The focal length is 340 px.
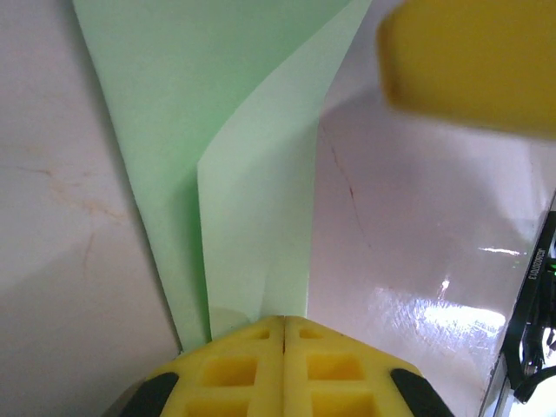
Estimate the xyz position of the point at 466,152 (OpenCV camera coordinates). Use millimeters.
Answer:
(107, -32, 193)

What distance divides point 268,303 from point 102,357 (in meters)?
0.042

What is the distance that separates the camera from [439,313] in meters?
0.176

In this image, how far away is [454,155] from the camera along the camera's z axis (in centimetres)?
18.2

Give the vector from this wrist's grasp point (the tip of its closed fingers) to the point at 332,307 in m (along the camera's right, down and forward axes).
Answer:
(0.017, -0.002, 0.021)

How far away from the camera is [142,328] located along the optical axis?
72 millimetres

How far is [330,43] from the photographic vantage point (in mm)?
108

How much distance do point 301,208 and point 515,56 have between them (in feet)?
0.225

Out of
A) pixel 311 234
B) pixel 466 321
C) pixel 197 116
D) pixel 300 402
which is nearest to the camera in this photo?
pixel 300 402

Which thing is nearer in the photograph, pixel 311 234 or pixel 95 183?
pixel 95 183

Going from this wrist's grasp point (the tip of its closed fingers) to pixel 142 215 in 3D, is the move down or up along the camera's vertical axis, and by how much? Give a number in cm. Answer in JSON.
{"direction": "up", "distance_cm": 3.3}

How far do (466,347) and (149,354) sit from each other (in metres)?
0.203

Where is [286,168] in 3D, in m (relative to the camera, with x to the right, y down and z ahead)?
(0.002, -0.011, 0.097)

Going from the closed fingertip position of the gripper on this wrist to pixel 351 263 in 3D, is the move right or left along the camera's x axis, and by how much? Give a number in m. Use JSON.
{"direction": "right", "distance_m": 0.024}

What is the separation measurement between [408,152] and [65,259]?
132mm

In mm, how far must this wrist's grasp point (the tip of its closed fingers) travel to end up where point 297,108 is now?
64

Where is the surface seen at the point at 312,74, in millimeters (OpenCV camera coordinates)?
(10, -40, 103)

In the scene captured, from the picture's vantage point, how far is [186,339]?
0.256ft

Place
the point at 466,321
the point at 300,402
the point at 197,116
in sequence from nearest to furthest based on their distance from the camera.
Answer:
the point at 300,402
the point at 197,116
the point at 466,321

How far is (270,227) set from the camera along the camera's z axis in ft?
0.307

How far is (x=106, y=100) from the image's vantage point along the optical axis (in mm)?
65

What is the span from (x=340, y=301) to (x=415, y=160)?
2.96 inches

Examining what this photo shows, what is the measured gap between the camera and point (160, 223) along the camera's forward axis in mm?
73

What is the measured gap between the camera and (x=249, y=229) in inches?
3.48

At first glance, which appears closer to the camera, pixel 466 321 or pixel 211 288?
pixel 211 288

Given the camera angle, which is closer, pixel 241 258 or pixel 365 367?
pixel 365 367

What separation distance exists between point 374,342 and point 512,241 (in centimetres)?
20.4
